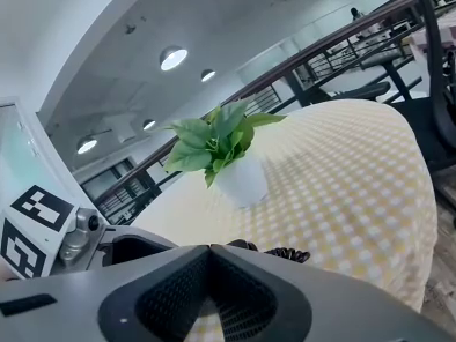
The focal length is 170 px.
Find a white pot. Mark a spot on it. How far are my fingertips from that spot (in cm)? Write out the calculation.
Where the fingertips would meet: at (199, 241), depth ≈ 10.7 cm
White pot: at (242, 180), depth ≈ 29.3 cm
Forward = object depth - fingertip depth = 29.3 - 10.7 = 18.6 cm
Right of the fingertips ≈ 6.2 cm
Down from the fingertips ≈ -1.7 cm
Distance = √(forward² + right² + down²) = √(18.6² + 6.2² + (-1.7)²) = 19.7 cm
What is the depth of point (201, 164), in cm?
26.8
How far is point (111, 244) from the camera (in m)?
0.174
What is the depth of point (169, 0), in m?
2.430
